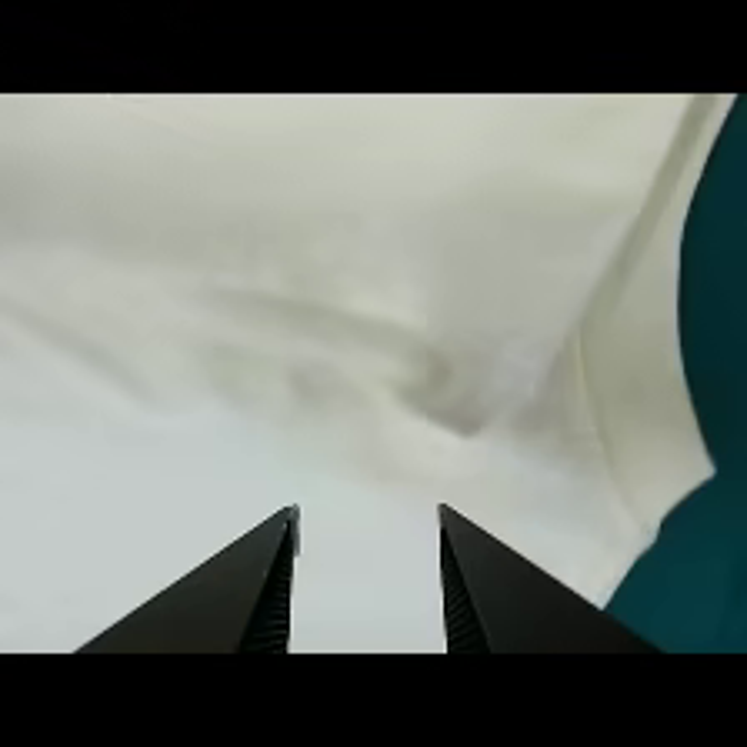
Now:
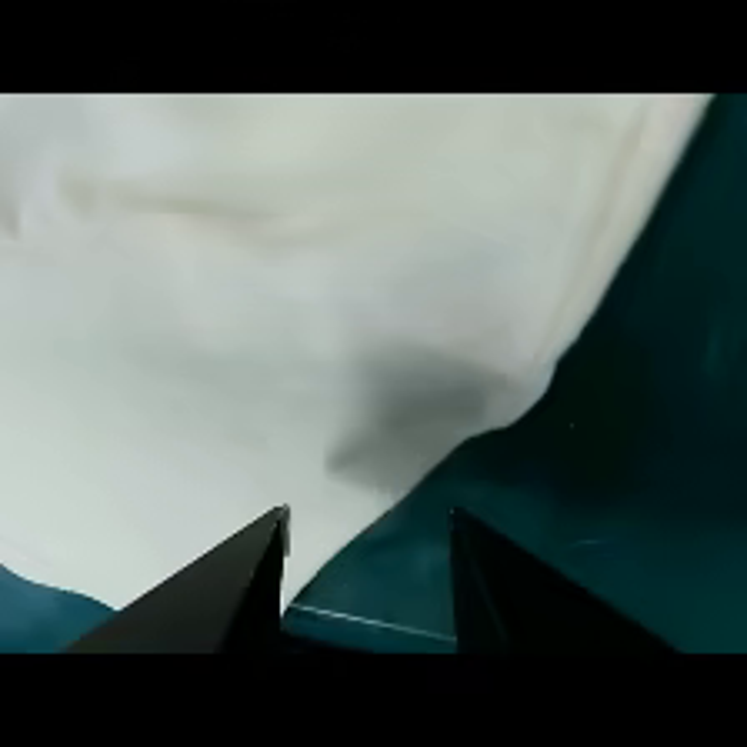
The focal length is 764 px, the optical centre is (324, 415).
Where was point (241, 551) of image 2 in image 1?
on the gripper
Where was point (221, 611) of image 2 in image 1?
on the gripper
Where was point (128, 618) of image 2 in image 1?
on the gripper
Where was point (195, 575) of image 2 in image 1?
on the gripper
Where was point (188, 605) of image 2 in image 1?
on the gripper
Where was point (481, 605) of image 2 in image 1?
on the gripper
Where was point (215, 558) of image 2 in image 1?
on the gripper
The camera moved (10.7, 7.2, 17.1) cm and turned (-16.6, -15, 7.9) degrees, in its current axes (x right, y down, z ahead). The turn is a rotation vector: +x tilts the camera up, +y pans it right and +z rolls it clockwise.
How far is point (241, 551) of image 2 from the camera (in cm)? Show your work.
In image 1: it moves with the camera, so can't triangulate
Depth ≈ 14.1 cm
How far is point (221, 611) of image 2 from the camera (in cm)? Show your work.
In image 1: it moves with the camera, so can't triangulate
Depth ≈ 11.9 cm
